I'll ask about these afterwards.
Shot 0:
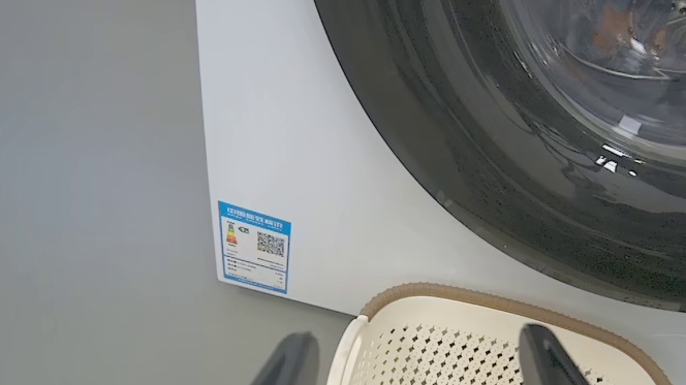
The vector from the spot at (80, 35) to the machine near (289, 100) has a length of 56 centimetres.
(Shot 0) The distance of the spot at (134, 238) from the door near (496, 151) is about 41 centimetres.
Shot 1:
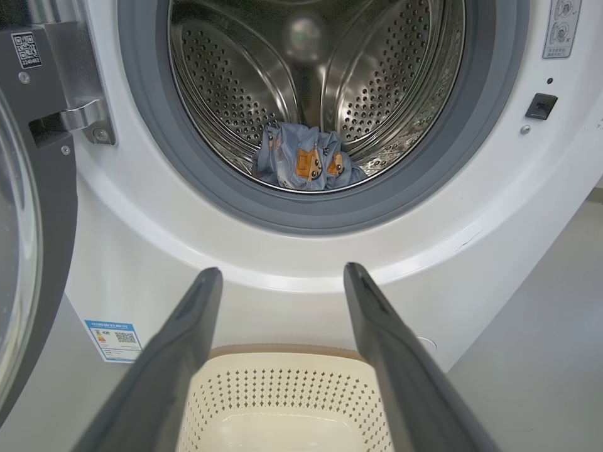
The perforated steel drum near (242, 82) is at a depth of 55 centimetres.
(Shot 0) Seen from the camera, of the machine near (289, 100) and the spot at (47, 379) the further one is the spot at (47, 379).
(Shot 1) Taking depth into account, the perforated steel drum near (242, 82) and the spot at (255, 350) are 45 centimetres apart.
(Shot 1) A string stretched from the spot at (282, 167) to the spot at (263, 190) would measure 8 centimetres.
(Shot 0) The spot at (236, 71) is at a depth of 37 centimetres.
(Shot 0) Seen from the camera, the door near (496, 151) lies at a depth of 32 centimetres.
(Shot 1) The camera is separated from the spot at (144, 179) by 29 centimetres.
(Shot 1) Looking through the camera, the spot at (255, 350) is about 40 centimetres away.
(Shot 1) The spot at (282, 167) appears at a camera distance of 44 centimetres.
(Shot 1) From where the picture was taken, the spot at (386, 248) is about 37 centimetres away.
